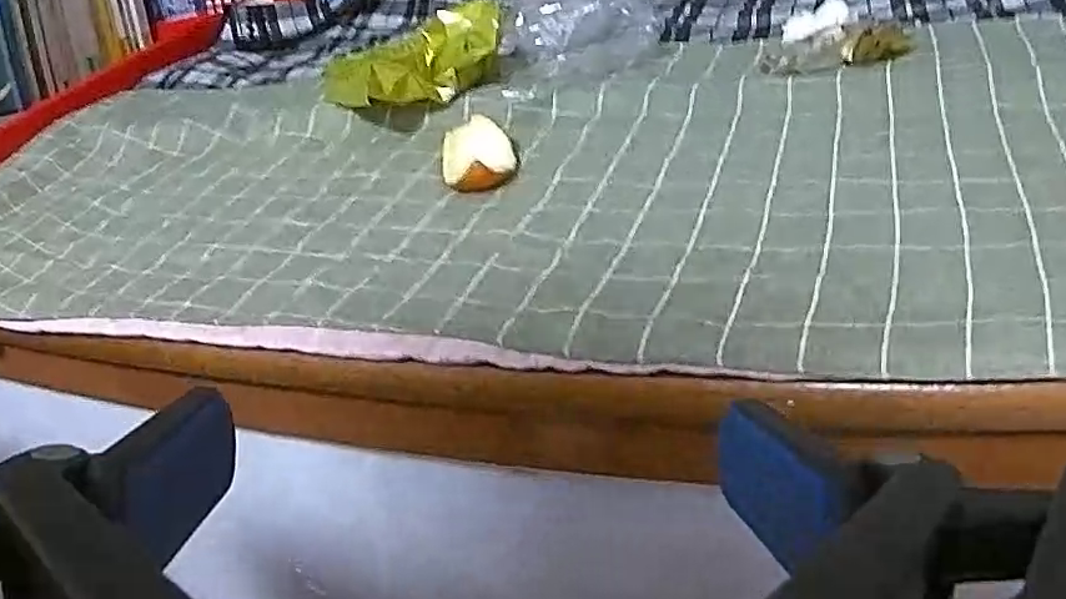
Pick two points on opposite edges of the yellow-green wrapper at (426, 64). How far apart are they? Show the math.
Physical size ~ 12.5 cm
Edge pixels: (337, 106), (502, 29)
Size in the image = sqrt((502 - 337)**2 + (106 - 29)**2) = 182 px
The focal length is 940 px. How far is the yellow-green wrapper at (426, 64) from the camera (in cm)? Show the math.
Depth = focal length * physical size / size in the image = 940 * 12.5 / 182 = 64.6 cm
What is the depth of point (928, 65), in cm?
51.1
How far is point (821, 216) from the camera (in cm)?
40.3
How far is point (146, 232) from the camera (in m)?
0.56
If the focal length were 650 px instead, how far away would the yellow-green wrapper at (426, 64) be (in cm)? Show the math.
Depth = focal length * physical size / size in the image = 650 * 12.5 / 182 = 44.6 cm
